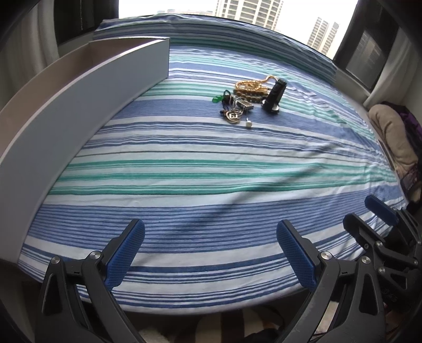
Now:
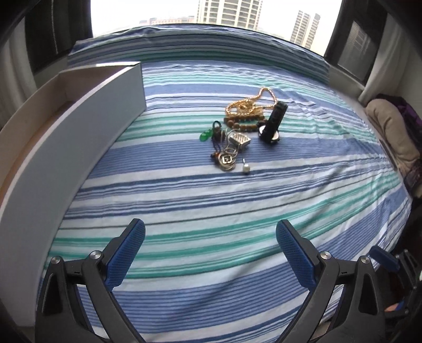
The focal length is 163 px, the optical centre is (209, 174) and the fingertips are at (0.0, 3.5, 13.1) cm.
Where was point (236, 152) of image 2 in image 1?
[241, 112]
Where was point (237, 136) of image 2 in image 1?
[243, 102]
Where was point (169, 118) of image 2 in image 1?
[188, 85]
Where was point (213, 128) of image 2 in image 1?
[224, 95]
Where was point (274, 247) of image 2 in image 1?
[269, 184]
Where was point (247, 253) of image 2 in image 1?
[245, 183]
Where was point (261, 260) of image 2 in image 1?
[258, 193]
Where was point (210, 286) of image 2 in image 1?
[211, 206]
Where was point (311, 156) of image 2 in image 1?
[306, 129]
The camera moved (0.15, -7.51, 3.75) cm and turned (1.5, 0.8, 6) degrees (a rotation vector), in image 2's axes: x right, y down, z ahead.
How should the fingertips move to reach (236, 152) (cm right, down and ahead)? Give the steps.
Match in image 1: (241, 112)
Lens distortion: too large to triangulate
Depth by eye ≈ 23.7 cm
Right of the camera = (x - centre x) * depth / focal length = (236 - 209) * 23.7 / 163 = 3.9 cm
Down from the camera = (y - centre y) * depth / focal length = (152 - 174) * 23.7 / 163 = -3.2 cm
Offset = (right, down, depth) - fingertips = (3.9, -3.2, 23.7) - (0.0, 3.5, 13.1) = (3.9, -6.7, 10.6) cm
Between the fingers? no
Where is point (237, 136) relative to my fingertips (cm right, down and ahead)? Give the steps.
Match in image 1: (243, 102)
Lens distortion: too large to triangulate
Depth by eye ≈ 24.8 cm
Right of the camera ≈ 4.4 cm
Down from the camera ≈ -5.9 cm
Offset = (right, down, depth) - fingertips = (4.4, -5.9, 24.8) - (0.0, 3.5, 13.1) = (4.4, -9.4, 11.7) cm
Between the fingers? no
